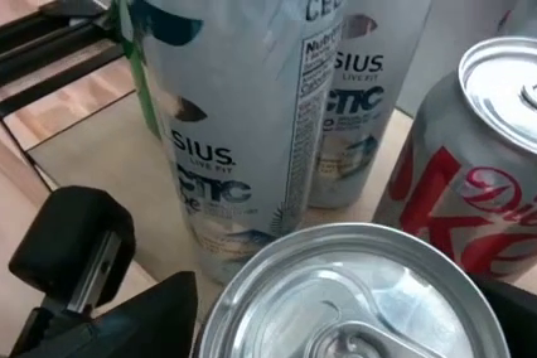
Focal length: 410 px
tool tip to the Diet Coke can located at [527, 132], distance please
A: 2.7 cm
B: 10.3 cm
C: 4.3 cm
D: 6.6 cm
D: 6.6 cm
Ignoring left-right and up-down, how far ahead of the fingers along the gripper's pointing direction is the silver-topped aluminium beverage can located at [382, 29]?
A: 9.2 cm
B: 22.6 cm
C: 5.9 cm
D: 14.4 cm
C: 5.9 cm
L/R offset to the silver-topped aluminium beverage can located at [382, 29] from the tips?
1.8 cm to the right
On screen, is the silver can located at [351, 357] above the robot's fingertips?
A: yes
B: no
B: no
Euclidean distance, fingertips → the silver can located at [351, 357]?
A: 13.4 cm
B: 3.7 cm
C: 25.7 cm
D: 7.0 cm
B: 3.7 cm
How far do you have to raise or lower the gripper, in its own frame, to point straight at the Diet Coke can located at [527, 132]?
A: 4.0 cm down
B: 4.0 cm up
B: 4.0 cm up
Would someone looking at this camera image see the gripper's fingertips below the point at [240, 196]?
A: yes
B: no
A: yes
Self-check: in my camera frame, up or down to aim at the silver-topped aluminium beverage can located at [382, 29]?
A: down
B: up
B: up
